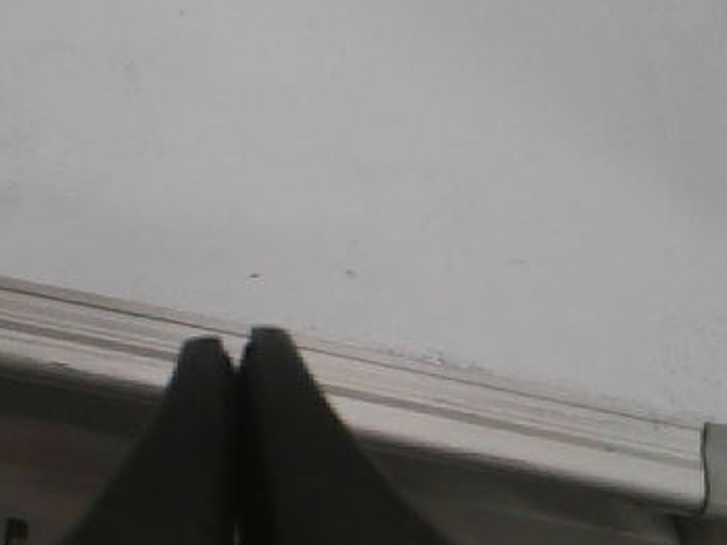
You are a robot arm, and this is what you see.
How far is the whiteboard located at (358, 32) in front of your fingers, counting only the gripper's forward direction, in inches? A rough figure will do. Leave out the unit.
6
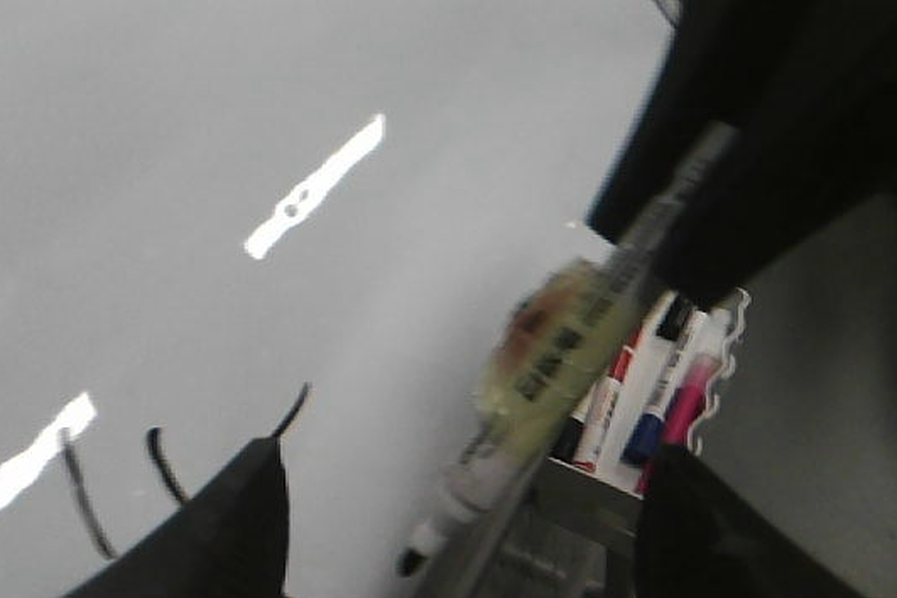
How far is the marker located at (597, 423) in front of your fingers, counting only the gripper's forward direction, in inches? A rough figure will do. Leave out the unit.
14
